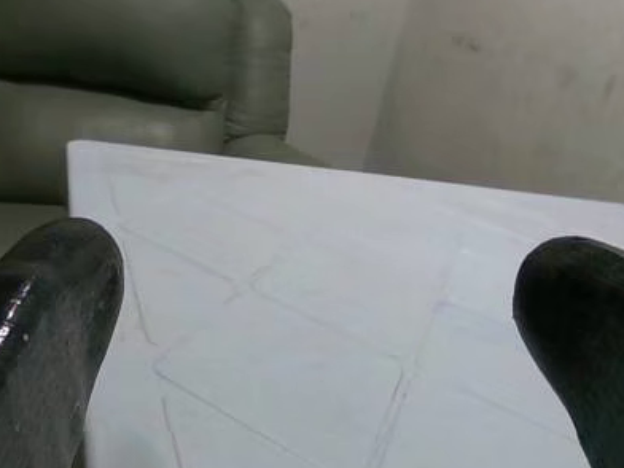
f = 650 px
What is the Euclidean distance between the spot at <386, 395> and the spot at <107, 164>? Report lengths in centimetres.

37.6 centimetres

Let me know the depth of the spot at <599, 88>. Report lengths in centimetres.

116.7 centimetres

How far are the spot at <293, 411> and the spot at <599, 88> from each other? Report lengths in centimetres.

107.2 centimetres

